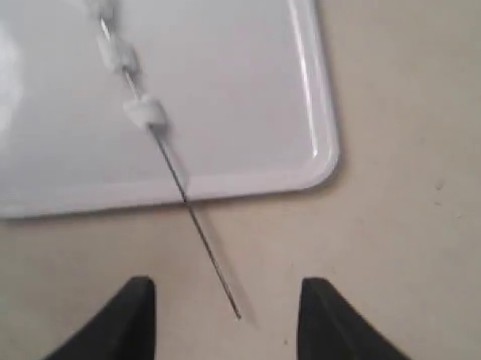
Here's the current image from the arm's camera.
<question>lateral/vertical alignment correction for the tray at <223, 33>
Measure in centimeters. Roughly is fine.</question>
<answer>left: 0 cm and up: 5 cm</answer>
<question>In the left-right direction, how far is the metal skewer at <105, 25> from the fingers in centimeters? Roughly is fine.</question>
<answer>left: 9 cm</answer>
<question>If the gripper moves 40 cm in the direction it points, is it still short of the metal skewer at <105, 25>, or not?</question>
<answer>nope</answer>
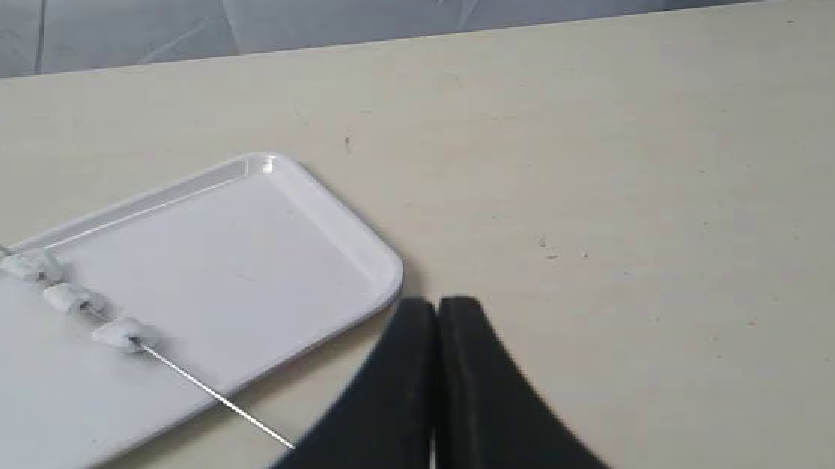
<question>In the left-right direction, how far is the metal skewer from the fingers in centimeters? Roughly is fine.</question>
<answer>left: 14 cm</answer>
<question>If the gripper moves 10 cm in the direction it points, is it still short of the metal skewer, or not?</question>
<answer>yep</answer>
